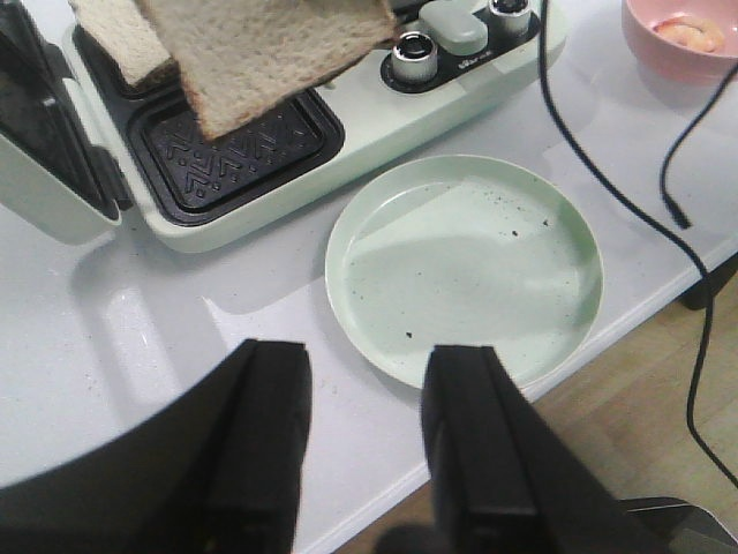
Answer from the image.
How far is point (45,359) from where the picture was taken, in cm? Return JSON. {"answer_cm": 39.1}
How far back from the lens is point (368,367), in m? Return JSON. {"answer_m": 0.372}
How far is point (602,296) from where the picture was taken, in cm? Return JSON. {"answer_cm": 36.0}
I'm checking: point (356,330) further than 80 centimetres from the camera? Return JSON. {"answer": false}
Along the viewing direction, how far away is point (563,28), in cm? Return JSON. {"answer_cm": 43.3}
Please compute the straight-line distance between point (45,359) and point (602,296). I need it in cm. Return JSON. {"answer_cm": 37.4}
